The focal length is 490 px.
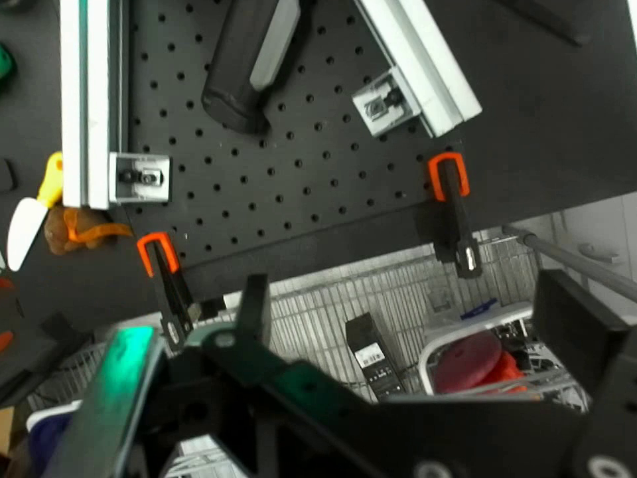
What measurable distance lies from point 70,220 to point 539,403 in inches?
17.15

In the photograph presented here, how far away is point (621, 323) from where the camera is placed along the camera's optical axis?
0.129 meters

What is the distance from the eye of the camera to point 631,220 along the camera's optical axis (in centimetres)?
81.3

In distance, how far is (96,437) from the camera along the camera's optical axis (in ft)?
0.283

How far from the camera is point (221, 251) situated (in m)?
0.447

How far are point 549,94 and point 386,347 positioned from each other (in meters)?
0.780

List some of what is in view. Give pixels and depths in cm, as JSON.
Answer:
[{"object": "black perforated table", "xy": [290, 165], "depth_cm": 43.2}]

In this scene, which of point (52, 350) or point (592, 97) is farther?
point (52, 350)

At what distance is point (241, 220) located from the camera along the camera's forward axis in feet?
1.450

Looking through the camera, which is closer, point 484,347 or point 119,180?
point 119,180

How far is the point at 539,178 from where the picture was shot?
0.426m

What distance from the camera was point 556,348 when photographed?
0.149m

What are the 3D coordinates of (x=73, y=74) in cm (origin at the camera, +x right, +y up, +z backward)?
(-20.3, 13.6, -40.2)

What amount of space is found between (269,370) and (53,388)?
147.0cm

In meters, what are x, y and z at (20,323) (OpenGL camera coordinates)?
(-0.678, -0.193, -1.107)

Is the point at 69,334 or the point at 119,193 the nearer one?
the point at 119,193

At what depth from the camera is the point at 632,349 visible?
11.1 centimetres

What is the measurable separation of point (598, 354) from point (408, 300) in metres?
1.038
